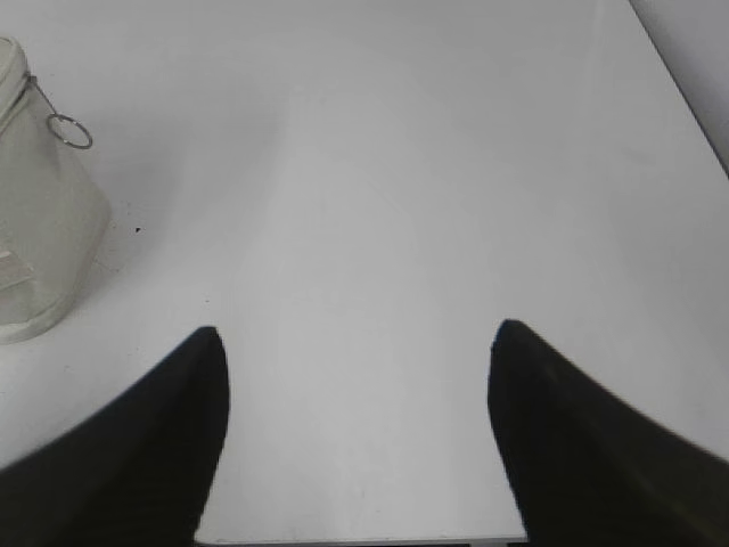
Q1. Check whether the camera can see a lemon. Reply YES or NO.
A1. NO

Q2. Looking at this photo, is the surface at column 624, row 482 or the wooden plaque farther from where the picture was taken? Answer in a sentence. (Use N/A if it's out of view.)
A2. N/A

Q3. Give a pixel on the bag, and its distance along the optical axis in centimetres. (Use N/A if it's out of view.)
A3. column 40, row 218, 32.7cm

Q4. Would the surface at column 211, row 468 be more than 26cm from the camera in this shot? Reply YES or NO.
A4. NO

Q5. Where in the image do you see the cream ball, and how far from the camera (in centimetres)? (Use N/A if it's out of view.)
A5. N/A

